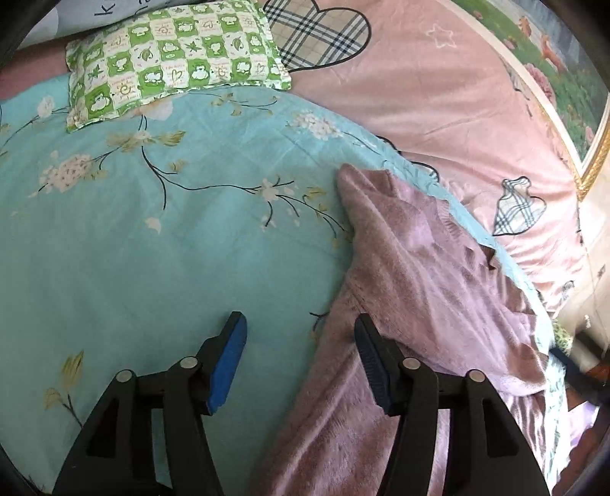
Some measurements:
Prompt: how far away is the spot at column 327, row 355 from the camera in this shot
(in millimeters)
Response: 125 millimeters.

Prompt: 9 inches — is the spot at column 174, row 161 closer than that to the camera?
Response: Yes.

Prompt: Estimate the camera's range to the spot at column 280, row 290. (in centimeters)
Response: 14.7 centimeters.

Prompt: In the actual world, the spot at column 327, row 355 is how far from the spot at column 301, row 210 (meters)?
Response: 0.122 meters.

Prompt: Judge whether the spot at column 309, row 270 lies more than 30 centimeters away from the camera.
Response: No.

